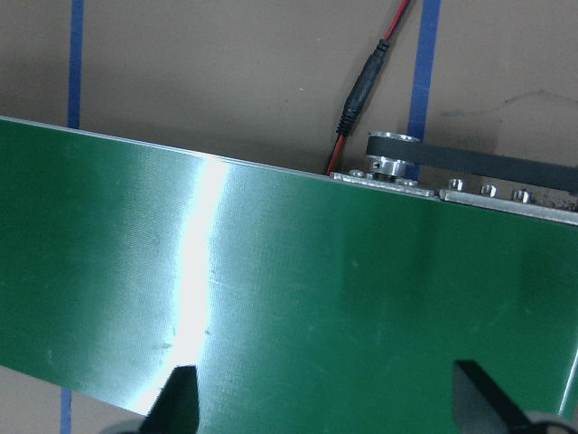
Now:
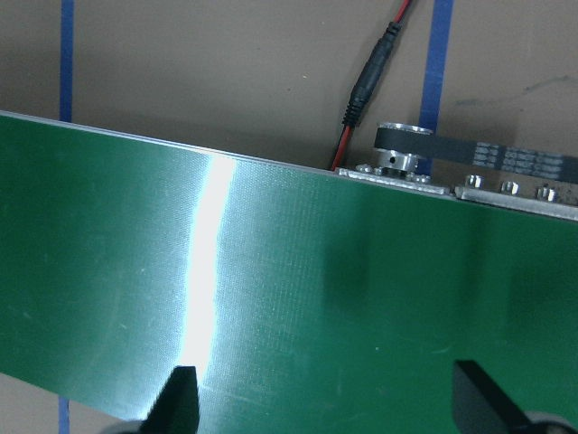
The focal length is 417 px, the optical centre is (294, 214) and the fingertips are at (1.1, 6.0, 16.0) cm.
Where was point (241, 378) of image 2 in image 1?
[238, 377]
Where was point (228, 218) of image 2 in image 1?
[221, 218]
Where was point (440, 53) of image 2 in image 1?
[426, 69]
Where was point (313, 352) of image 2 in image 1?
[306, 349]
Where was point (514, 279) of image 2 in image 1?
[494, 274]
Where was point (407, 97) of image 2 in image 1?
[396, 108]
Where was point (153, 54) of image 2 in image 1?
[159, 66]
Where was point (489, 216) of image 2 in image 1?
[469, 216]
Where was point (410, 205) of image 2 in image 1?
[398, 206]
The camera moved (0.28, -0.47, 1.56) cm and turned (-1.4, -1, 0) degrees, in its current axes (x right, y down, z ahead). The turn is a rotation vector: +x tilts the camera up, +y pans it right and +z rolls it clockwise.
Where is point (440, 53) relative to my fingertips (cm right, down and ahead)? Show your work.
In image 1: (426, 69)
Lens distortion: small
Without the rotation = (426, 69) rotated by (1.4, 1, 0) degrees = (435, 57)
Parallax in x = 435 - 440 = -5 px, too small to triangulate
Depth by eye ≈ 22.9 cm
Right of the camera = (x - centre x) × depth / focal length = (440 - 294) × 22.9 / 417 = 8.0 cm
Down from the camera = (y - centre y) × depth / focal length = (53 - 214) × 22.9 / 417 = -8.8 cm
Offset = (right, down, depth) - fingertips = (8.0, -8.8, 22.9) - (1.1, 6.0, 16.0) = (6.9, -14.8, 6.9) cm
Is that point where the fingertips would close? no
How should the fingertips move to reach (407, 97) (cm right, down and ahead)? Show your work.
In image 1: (396, 108)
Lens distortion: small
Without the rotation = (396, 108) rotated by (1.4, 1, 0) degrees = (404, 97)
Parallax in x = 404 - 407 = -3 px, too small to triangulate
Depth by eye ≈ 23.5 cm
Right of the camera = (x - centre x) × depth / focal length = (407 - 294) × 23.5 / 417 = 6.4 cm
Down from the camera = (y - centre y) × depth / focal length = (97 - 214) × 23.5 / 417 = -6.6 cm
Offset = (right, down, depth) - fingertips = (6.4, -6.6, 23.5) - (1.1, 6.0, 16.0) = (5.3, -12.6, 7.5) cm
Is that point where the fingertips would close? no
